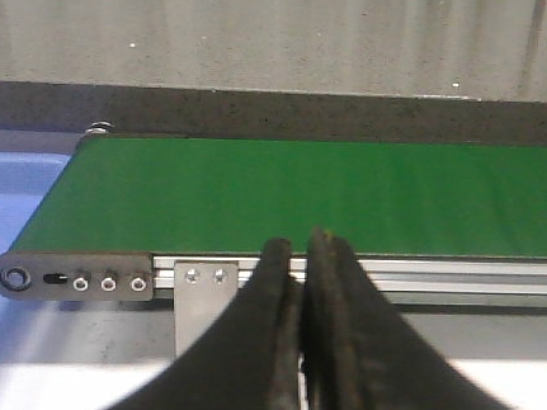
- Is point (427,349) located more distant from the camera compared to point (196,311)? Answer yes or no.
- No.
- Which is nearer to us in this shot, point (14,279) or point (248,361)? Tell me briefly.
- Of point (14,279) and point (248,361), the one in front from the camera's view is point (248,361).
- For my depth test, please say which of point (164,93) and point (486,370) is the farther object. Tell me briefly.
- Comparing point (486,370) and point (164,93), the more distant object is point (164,93).
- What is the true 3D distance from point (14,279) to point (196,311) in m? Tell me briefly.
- Point (14,279) and point (196,311) are 0.093 m apart.
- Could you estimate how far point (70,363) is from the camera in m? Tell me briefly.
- The camera is separated from point (70,363) by 0.366 m.
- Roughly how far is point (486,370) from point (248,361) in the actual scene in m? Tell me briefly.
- Measured in 3D, the distance from point (486,370) to point (248,361) is 0.325 m.
